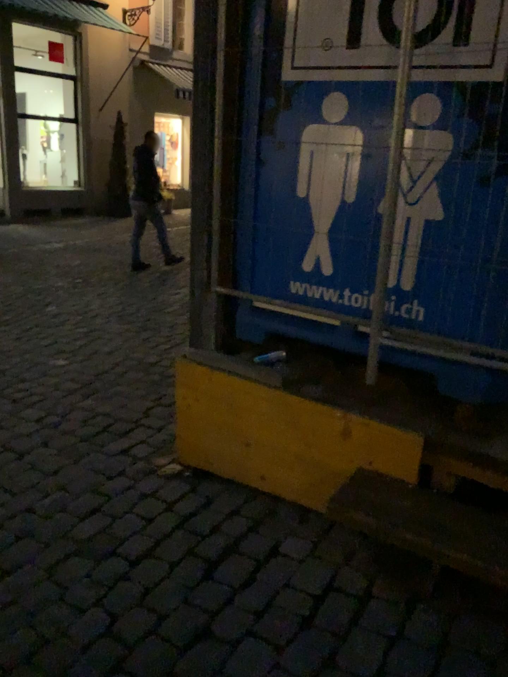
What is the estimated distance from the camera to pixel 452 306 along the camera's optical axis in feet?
6.22

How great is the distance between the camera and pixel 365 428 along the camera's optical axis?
1.99m

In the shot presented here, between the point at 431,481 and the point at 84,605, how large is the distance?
3.98 feet

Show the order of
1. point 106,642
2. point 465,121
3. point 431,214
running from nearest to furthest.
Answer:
point 106,642 < point 465,121 < point 431,214

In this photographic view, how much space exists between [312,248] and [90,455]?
1443 mm

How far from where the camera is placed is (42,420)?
3.03 m

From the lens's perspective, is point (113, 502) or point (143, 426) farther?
point (143, 426)

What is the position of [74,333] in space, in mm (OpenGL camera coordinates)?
(-1423, -17, -4504)

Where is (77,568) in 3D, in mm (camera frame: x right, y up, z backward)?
(-604, -814, -1939)

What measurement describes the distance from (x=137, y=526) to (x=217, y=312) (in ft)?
3.12

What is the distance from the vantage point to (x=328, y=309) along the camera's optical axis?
2154 millimetres

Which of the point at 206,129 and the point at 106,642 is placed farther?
the point at 206,129

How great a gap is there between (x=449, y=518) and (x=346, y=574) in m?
0.40

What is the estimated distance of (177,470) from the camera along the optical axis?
8.27 feet

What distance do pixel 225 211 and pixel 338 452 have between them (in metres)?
1.11

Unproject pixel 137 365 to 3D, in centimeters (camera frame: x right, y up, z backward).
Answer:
(-79, -23, -388)

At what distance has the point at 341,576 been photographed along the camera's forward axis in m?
1.86

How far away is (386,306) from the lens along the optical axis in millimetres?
1996

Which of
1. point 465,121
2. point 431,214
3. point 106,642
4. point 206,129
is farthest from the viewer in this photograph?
point 206,129

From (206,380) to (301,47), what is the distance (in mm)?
1314

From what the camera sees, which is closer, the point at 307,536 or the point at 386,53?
the point at 386,53

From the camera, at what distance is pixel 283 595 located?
1787mm

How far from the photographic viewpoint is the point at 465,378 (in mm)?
1918
